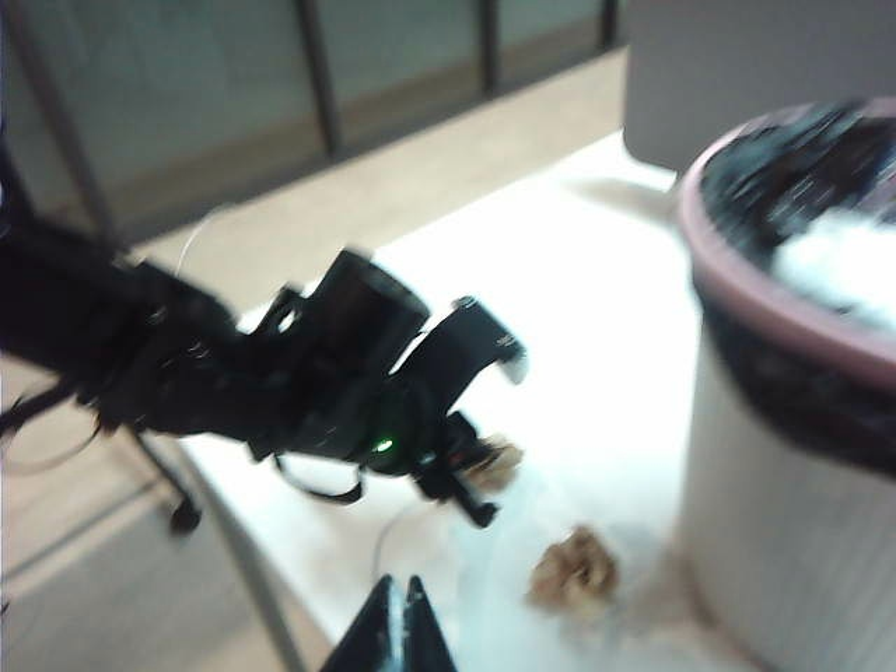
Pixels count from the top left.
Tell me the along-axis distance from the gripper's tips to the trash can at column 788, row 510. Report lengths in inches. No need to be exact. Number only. 6
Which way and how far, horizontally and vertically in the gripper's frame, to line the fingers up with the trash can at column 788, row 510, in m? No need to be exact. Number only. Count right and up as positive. [+0.16, -0.14]
